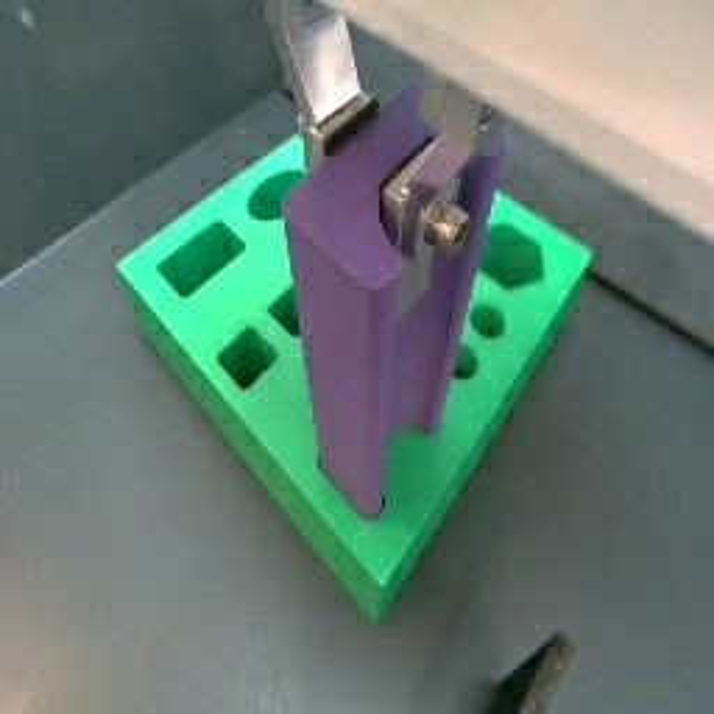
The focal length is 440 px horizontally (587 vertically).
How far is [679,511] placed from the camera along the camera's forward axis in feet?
0.854

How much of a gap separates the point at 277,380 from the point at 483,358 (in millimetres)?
119

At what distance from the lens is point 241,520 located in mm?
254

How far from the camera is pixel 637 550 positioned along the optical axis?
0.248 metres

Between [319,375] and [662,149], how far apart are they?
0.361ft

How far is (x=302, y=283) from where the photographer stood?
0.126 metres

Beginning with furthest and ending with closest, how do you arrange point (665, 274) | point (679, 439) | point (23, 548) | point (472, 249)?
point (665, 274) > point (679, 439) > point (23, 548) > point (472, 249)

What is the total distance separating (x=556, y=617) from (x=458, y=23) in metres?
0.234

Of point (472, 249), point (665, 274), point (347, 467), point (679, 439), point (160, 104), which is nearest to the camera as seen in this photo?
point (472, 249)

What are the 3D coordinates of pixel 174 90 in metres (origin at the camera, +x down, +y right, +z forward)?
(-0.188, -0.165, 0.407)

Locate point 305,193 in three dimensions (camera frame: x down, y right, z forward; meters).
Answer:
(-0.033, -0.012, 0.117)

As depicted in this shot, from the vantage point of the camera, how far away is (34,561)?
241mm

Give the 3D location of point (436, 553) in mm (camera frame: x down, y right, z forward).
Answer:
(84, 50, 247)

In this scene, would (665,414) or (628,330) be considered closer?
(665,414)

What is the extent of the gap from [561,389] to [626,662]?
0.130 metres

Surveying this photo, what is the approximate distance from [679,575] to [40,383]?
1.348 feet

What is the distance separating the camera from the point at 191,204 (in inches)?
15.58

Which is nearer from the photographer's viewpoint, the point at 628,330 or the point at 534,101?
the point at 534,101

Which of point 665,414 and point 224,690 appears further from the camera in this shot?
point 665,414

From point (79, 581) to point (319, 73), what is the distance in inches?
9.34

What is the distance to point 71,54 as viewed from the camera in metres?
0.336

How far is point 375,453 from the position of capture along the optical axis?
0.163m

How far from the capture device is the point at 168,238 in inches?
11.65
